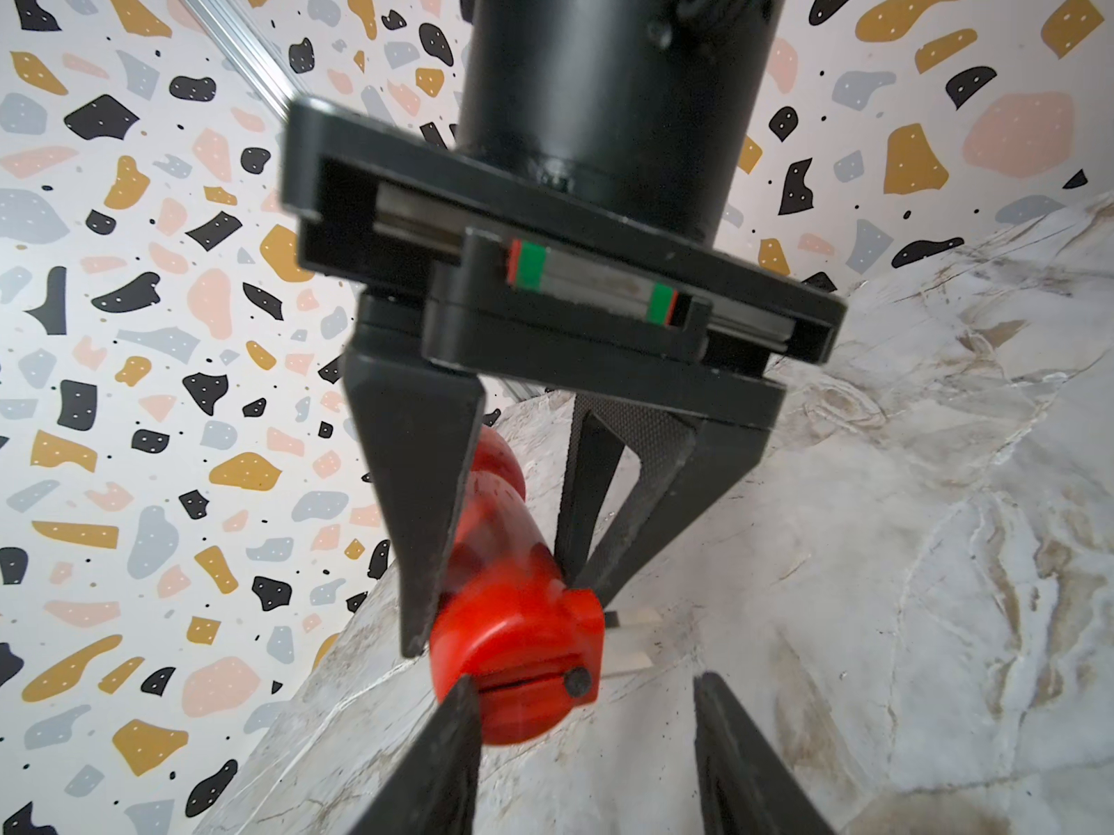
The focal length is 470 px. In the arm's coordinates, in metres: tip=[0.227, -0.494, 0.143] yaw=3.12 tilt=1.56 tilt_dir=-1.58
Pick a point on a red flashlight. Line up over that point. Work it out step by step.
Red flashlight: pixel (510, 630)
Where the gripper would land: (586, 698)
Error right in the image: about -0.006 m
Error up in the image: about 0.006 m
Image right, in the arm's axes = (cos(yaw), sin(yaw)) = (cos(3.12), sin(3.12)) = (-1.000, 0.022)
Image up, in the arm's axes = (-sin(yaw), cos(yaw)) = (-0.022, -1.000)
Move = error right * image right + error up * image up = -0.006 * (-1.000, 0.022) + 0.006 * (-0.022, -1.000) = (0.006, -0.006) m
New position = tip + move = (0.227, -0.494) + (0.006, -0.006) = (0.233, -0.500) m
Distance to move = sqrt(0.006^2 + (-0.006)^2) = 0.008 m
Lined up before moving (within 0.02 m)? 0.008 < 0.02, so yes
